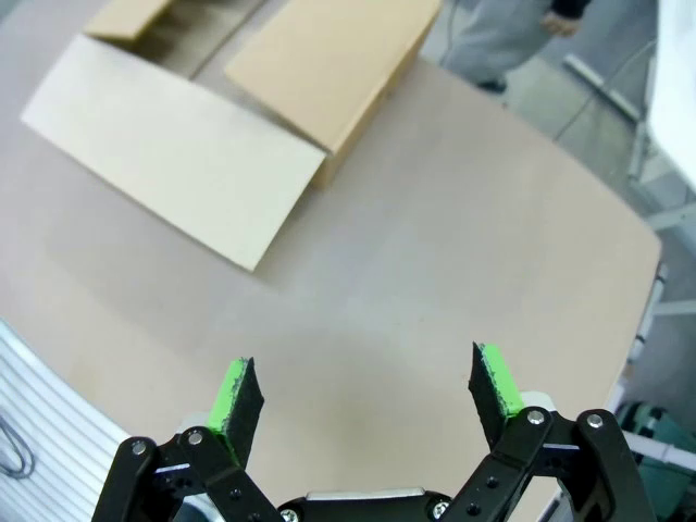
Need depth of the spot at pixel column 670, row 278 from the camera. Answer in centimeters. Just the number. 148.3
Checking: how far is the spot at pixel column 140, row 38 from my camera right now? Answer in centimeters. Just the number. 43.7
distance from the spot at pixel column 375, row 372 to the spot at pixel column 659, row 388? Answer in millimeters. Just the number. 1810
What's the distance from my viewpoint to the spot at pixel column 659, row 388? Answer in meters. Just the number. 1.400
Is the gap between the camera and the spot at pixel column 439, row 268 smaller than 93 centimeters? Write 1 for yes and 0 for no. 1
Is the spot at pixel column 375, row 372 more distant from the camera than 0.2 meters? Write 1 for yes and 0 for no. 1
